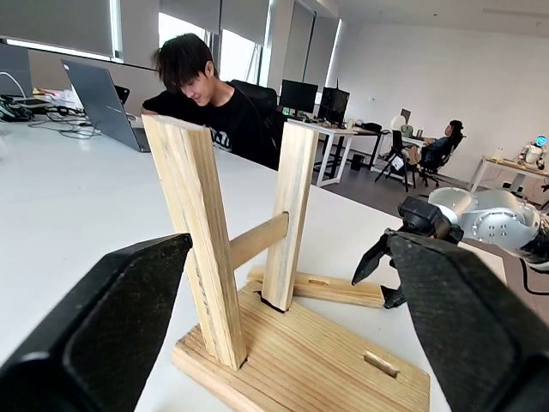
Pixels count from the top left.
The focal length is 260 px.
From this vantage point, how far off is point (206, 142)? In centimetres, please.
15.0 cm

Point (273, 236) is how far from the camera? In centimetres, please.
25.2 cm

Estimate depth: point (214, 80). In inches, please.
39.0 in

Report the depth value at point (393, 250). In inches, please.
3.7 in

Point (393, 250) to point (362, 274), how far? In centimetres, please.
26.3 cm

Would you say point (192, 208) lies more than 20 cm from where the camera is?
no

